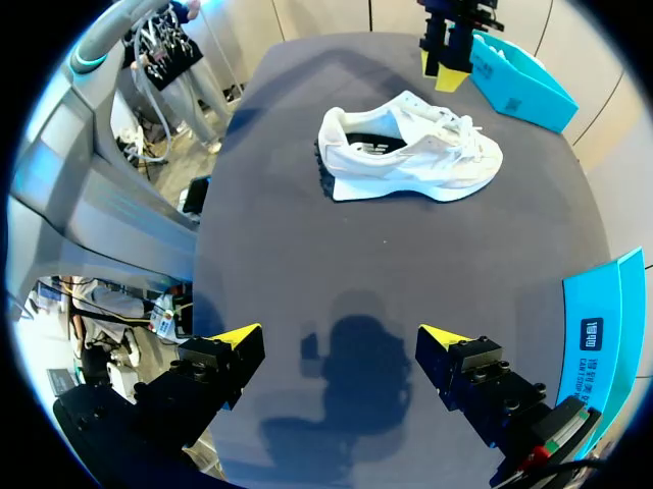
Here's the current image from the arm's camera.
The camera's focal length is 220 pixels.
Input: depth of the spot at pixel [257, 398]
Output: 0.237 meters.
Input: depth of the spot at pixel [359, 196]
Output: 0.291 meters.
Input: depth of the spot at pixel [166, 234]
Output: 0.483 meters.
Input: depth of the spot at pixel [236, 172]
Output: 0.342 meters.
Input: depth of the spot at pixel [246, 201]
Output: 0.321 meters.
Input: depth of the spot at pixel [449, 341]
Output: 0.083 meters.
